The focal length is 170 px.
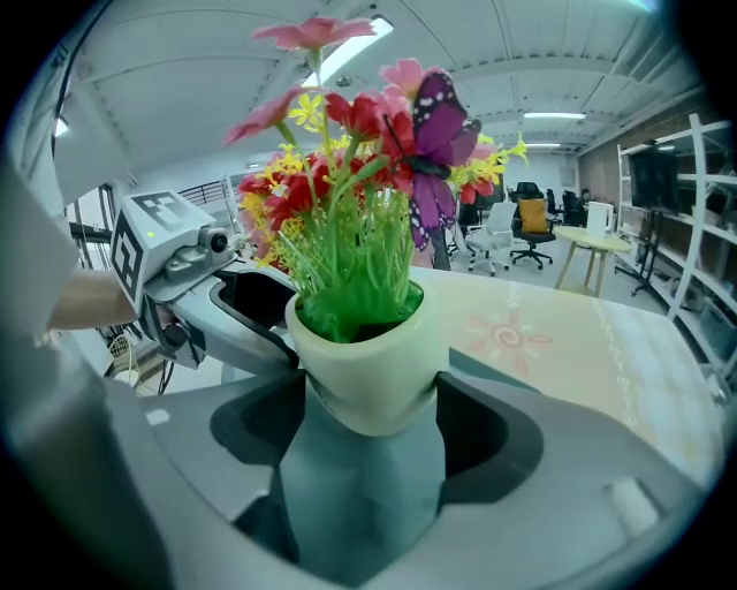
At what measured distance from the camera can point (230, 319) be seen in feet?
0.32

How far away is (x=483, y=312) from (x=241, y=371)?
369 millimetres

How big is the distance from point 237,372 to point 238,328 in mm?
174

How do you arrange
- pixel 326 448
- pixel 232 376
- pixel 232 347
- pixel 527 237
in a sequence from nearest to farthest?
1. pixel 232 347
2. pixel 326 448
3. pixel 232 376
4. pixel 527 237

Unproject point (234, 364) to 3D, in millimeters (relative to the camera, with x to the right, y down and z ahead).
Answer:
(-91, 51, 94)

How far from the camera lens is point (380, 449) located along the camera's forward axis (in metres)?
0.11

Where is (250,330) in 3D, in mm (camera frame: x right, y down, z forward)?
(-80, 28, 102)

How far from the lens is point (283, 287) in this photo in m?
0.17

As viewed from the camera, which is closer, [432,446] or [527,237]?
[432,446]

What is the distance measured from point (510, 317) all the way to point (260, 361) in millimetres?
298

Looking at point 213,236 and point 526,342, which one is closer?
point 213,236

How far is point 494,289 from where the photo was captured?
281 mm

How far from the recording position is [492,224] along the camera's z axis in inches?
78.26

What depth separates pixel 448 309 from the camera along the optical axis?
26.6 centimetres

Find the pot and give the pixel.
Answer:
(369, 352)

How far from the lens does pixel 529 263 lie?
6.607 feet

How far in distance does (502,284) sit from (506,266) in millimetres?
2341

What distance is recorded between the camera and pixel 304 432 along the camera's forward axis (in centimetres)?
12.8
